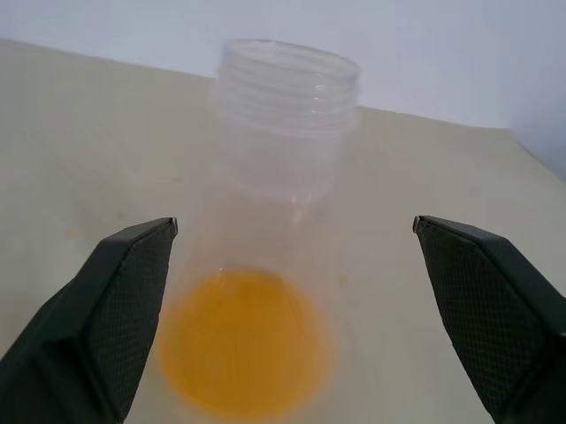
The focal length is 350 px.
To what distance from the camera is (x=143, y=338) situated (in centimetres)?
7.7

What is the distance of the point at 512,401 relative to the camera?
0.204 ft

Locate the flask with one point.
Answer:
(275, 230)

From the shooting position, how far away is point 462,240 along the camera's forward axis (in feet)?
0.254

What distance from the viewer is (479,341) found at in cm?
7.0

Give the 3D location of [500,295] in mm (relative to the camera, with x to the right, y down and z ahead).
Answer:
(42, 16, 65)

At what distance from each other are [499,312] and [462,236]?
0.76 inches

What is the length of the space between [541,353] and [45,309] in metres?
0.083

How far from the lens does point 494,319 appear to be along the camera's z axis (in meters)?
0.066

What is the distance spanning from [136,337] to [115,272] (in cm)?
1.7

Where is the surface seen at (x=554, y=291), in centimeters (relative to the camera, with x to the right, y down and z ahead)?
(5.0, 1.4, 6.1)

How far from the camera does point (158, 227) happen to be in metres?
0.088

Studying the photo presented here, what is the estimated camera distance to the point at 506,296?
0.207 feet

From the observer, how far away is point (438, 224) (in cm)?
9.0
